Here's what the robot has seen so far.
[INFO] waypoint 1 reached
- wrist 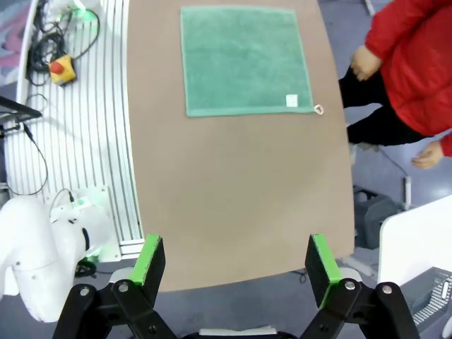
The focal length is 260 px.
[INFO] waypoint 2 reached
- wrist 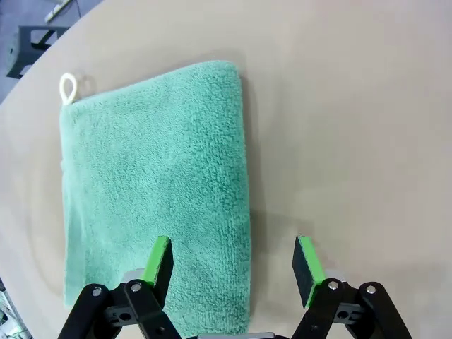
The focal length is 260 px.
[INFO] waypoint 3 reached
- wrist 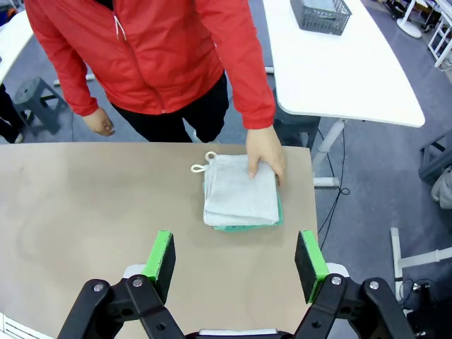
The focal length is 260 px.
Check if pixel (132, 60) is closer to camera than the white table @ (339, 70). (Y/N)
Y

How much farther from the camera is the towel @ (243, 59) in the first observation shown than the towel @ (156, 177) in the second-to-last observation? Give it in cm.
47.3

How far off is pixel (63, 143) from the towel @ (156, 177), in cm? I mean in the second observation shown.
10.9

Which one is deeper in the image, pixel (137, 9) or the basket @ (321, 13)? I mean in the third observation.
basket @ (321, 13)

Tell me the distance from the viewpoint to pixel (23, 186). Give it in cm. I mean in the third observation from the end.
68.2

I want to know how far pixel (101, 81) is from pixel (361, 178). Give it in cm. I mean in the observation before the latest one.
20.5

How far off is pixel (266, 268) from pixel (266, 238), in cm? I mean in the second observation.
2.4

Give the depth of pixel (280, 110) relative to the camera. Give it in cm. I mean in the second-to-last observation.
14.3

